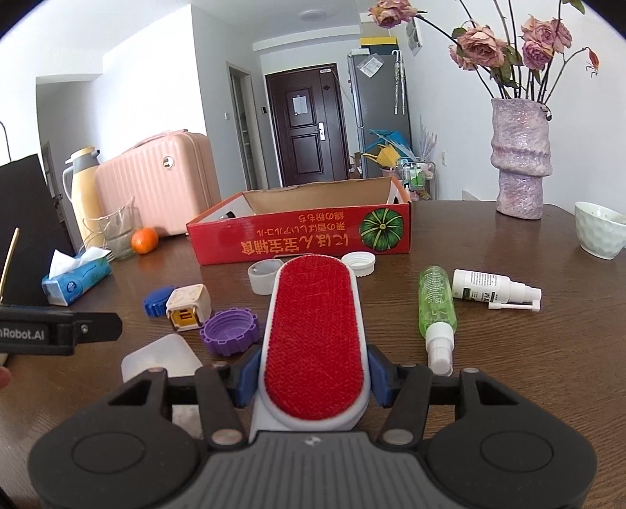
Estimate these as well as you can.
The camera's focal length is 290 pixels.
**Question:** From this vantage point, how far off is the surface at (283, 129)? Roughly is fine.
**Answer:** roughly 432cm

**Question:** From this vantage point, how far off is the surface at (348, 94)? Roughly is fine.
**Answer:** roughly 390cm

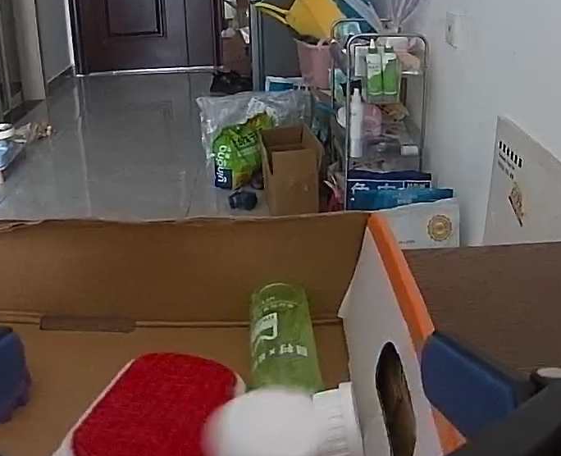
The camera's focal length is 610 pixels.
**Question:** From this vantage point, how far off is the surface at (490, 329)? Roughly is fine.
**Answer:** roughly 34cm

**Question:** From this vantage point, how far off is the surface at (98, 136)? Roughly is fine.
**Answer:** roughly 312cm

